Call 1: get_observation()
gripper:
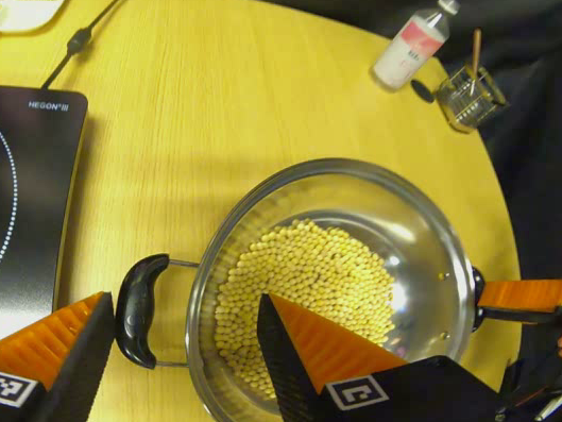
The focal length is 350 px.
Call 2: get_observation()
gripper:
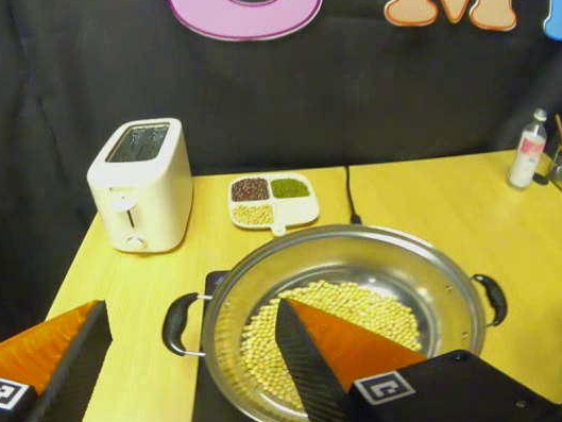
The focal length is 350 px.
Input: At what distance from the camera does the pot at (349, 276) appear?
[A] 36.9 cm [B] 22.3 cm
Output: [A]
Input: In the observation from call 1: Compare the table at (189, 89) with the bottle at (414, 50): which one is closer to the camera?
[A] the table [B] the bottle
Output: [A]
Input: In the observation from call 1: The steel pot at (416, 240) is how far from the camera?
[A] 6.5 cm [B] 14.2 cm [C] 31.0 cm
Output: [C]
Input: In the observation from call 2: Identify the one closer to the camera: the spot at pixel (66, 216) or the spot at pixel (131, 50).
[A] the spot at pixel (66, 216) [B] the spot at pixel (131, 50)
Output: [B]
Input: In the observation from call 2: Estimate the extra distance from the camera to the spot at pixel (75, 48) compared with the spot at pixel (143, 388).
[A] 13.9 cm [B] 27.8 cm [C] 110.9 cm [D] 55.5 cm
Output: [A]
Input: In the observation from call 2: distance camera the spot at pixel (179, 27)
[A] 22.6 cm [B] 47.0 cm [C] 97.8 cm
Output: [B]
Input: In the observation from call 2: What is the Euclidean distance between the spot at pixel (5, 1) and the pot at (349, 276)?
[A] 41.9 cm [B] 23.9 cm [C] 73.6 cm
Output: [C]
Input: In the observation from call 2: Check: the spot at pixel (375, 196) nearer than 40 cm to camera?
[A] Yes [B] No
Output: [B]
